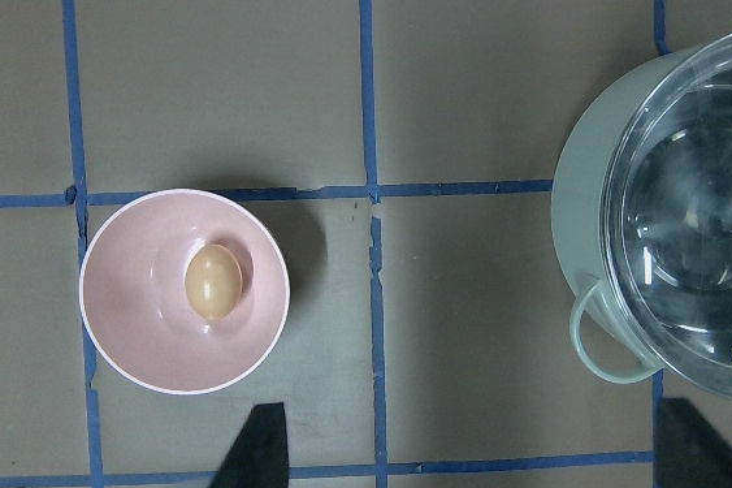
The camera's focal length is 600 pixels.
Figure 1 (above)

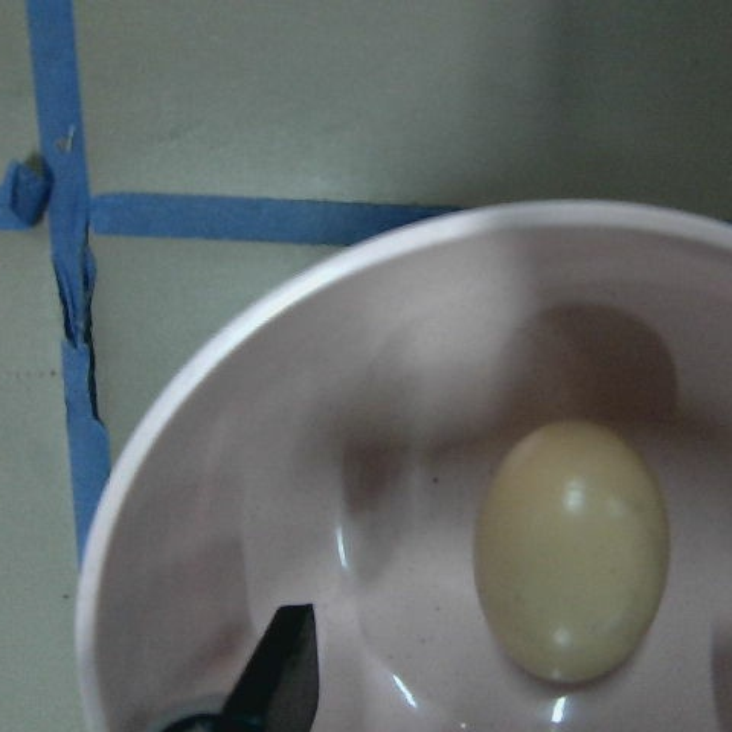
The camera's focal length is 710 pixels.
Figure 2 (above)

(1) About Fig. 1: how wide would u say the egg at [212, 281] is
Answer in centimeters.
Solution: 4.9 cm
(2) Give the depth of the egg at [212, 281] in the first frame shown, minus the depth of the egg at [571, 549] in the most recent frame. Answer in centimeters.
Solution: 31.8 cm
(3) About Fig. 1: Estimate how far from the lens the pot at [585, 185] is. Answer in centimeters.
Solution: 40.9 cm
